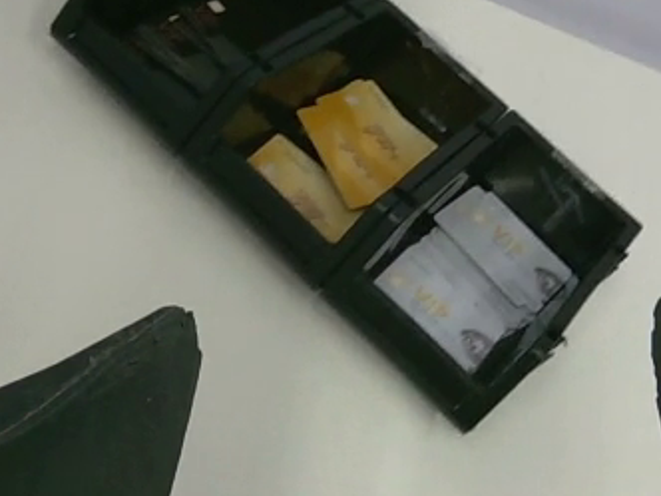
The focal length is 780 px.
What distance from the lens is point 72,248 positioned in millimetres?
470

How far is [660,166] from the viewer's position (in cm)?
65.7

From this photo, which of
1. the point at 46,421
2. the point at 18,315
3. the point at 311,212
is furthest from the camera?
the point at 311,212

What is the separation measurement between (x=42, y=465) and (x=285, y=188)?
0.437 meters

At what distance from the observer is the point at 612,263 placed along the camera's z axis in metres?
0.478

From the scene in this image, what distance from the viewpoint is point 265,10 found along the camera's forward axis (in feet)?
1.917

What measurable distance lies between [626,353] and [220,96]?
0.330m

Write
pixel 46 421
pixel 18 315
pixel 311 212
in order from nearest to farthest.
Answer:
1. pixel 46 421
2. pixel 18 315
3. pixel 311 212

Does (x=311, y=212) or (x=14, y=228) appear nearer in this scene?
(x=14, y=228)

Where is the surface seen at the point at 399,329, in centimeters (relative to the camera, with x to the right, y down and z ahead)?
(4.1, 4.7, 45.2)

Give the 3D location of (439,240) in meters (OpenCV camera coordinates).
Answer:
(0.076, -0.006, 0.534)

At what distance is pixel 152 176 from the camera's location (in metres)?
0.508

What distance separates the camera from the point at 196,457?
1.402 ft

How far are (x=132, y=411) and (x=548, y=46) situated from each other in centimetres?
65.6

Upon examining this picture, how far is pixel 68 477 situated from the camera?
101 millimetres

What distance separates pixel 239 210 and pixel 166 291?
0.065 meters

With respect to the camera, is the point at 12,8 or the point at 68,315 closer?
the point at 68,315

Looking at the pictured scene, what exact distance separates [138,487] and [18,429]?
0.121ft

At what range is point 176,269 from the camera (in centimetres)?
48.0

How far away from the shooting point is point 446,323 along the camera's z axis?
0.505 m

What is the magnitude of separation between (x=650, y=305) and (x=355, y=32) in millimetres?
299

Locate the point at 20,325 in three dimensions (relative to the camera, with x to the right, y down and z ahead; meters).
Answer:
(-0.165, 0.041, 0.438)

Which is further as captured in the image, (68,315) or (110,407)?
(68,315)
